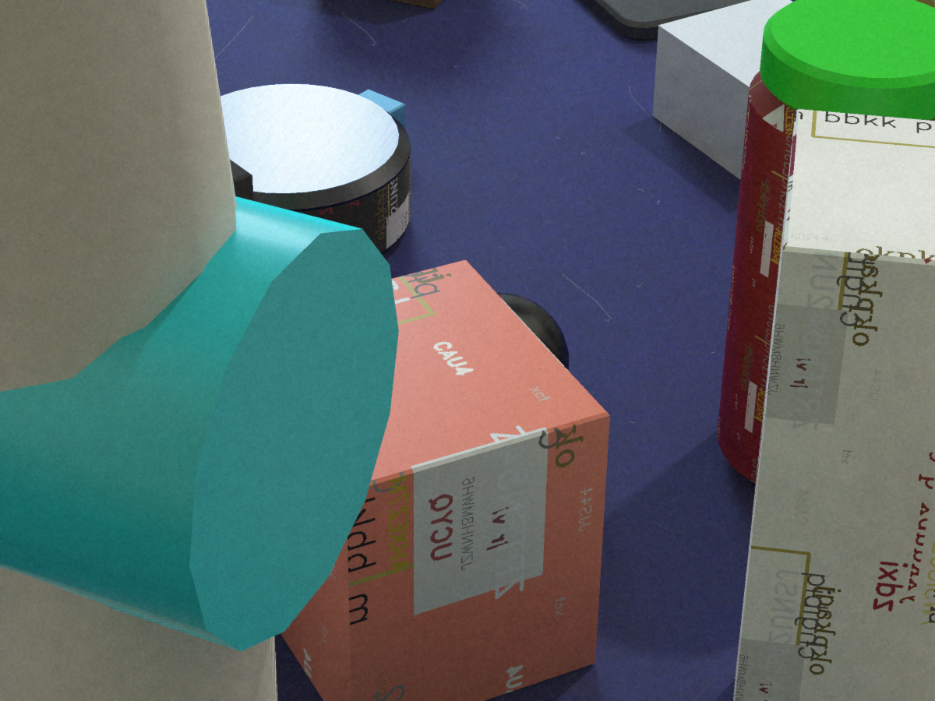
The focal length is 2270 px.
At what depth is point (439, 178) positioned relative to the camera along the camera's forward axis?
83.1 centimetres

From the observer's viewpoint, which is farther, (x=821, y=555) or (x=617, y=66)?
(x=617, y=66)

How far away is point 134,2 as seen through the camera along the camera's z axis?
35.1 cm

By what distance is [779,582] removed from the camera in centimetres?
51.3

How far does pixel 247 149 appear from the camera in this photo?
2.546ft

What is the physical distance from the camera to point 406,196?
2.579 ft

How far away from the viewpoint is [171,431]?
382 mm

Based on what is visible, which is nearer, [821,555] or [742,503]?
[821,555]

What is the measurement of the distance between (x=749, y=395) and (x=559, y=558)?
102mm

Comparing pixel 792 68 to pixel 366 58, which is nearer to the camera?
pixel 792 68

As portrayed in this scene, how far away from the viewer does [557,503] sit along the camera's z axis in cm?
57.7

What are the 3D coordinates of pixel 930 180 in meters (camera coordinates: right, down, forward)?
(0.099, -0.037, 0.488)

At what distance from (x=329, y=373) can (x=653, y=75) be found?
0.502m

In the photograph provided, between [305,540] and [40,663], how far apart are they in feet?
0.184

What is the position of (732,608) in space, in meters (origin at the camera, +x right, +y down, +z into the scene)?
(0.074, 0.072, 0.636)

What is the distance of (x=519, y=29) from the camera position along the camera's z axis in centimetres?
93.2

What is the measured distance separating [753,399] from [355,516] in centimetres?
23.5
